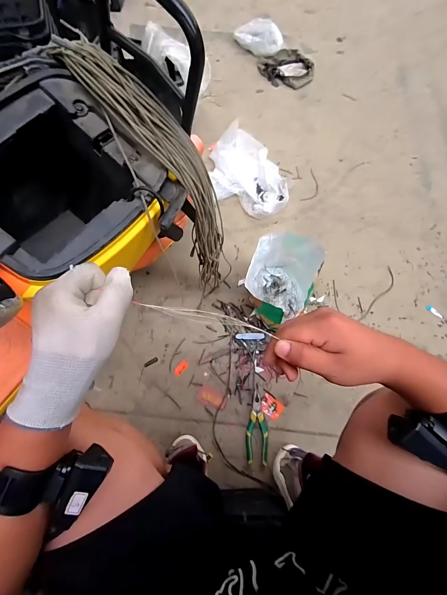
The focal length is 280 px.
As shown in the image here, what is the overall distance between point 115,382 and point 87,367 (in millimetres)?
668

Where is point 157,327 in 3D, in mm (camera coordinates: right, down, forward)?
(-220, 98, 915)

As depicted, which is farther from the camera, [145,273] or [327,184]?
[327,184]

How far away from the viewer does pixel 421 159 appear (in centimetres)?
122.0

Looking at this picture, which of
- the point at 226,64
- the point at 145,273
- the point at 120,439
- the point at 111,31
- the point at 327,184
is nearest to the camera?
the point at 120,439

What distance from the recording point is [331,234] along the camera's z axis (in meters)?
1.026

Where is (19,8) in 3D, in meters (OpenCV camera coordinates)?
(-0.675, -0.958, 0.914)

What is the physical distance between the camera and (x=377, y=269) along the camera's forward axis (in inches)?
40.48

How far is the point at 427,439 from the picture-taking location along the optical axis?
10.80 inches

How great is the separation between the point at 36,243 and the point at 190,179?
40.4cm

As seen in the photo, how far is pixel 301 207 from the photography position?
112.9cm

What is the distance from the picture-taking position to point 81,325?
22.8 centimetres

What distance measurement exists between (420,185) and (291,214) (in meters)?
0.616

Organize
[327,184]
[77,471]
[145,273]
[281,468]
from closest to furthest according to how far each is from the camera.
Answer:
[77,471] < [281,468] < [145,273] < [327,184]

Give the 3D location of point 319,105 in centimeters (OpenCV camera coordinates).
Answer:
(49.3, -98.5, 141.3)

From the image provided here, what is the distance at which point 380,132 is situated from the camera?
1.344 m

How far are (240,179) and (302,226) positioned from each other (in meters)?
0.331

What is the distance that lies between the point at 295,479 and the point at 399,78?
1.959 m

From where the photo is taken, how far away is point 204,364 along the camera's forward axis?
0.873 meters

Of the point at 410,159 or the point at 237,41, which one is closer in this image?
the point at 410,159

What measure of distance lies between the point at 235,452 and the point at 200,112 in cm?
151.0

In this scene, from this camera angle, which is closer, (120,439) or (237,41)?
(120,439)

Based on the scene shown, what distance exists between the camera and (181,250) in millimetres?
951
